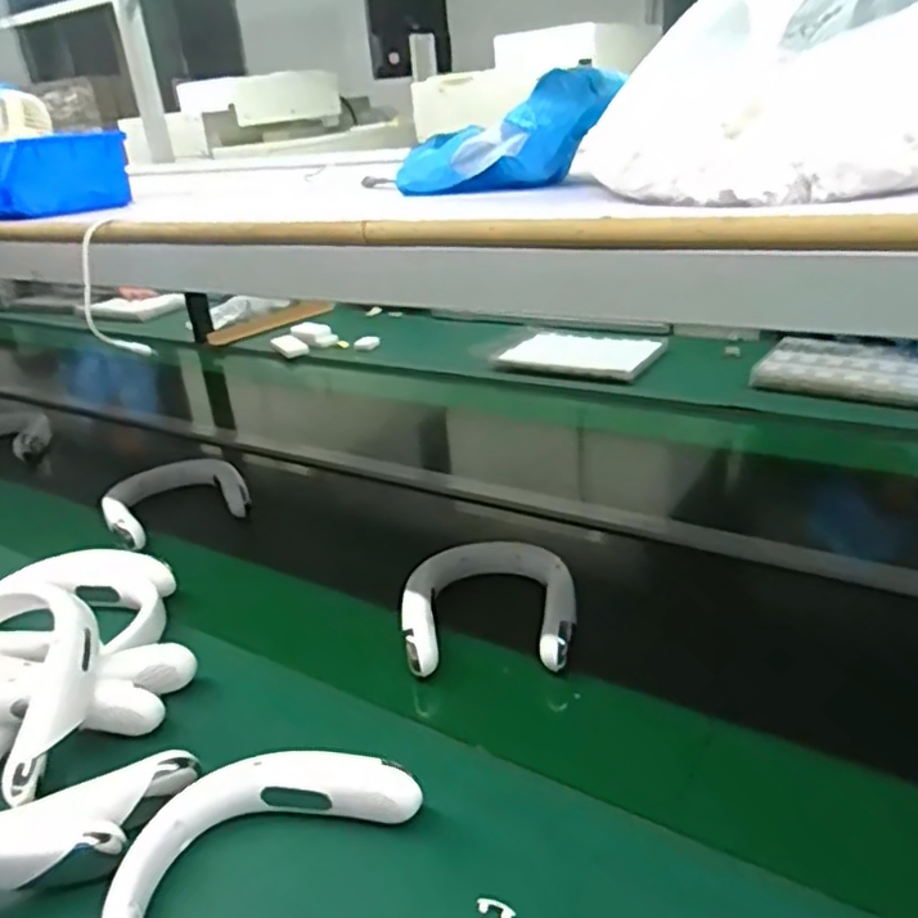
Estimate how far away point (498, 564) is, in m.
0.851
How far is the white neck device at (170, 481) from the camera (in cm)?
119.9
